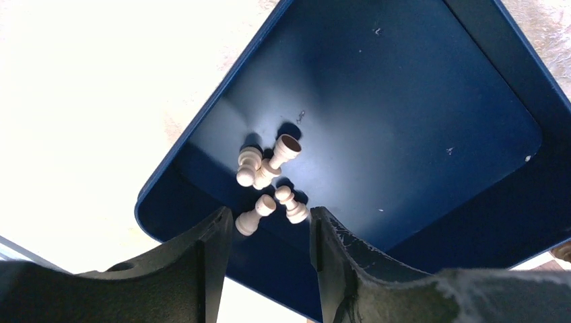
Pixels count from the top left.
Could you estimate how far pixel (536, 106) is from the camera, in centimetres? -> 14.6 centimeters
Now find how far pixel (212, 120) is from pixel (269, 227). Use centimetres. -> 9.6 centimeters
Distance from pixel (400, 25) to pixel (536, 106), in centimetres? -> 8.1 centimeters
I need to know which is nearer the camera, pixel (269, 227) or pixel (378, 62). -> pixel (378, 62)
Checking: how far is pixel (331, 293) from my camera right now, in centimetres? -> 8.9 centimeters
